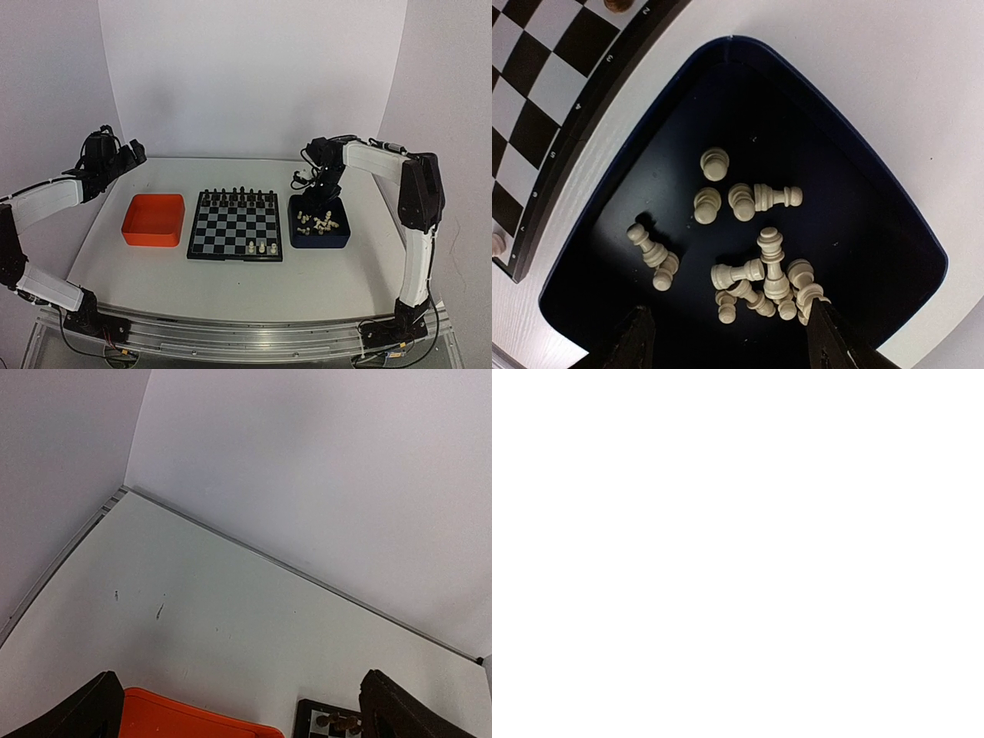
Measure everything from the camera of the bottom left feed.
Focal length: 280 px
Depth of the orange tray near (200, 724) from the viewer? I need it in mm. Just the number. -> 286
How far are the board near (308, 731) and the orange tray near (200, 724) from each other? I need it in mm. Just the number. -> 145
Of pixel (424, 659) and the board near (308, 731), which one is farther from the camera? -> pixel (424, 659)
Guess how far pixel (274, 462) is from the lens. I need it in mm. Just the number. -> 417
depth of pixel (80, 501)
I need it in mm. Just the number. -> 363
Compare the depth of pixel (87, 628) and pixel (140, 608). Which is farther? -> pixel (140, 608)
